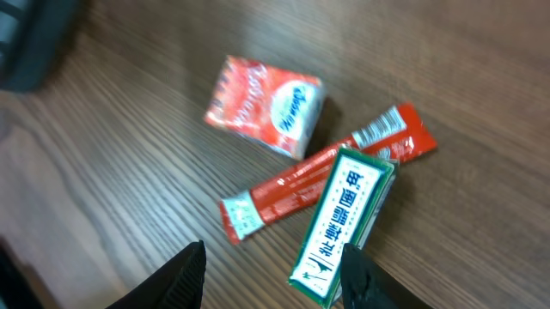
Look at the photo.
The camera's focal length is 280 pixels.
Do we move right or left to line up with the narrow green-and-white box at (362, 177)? Right
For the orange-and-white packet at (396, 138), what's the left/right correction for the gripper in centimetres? 7.9 cm right
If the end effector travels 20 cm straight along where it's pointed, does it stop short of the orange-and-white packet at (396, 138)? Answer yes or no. No
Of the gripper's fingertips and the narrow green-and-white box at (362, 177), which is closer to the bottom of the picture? The gripper's fingertips
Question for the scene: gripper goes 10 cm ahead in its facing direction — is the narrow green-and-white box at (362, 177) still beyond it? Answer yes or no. No
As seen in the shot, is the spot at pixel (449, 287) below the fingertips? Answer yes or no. Yes
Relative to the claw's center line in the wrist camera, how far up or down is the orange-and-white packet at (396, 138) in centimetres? 0.6 cm up
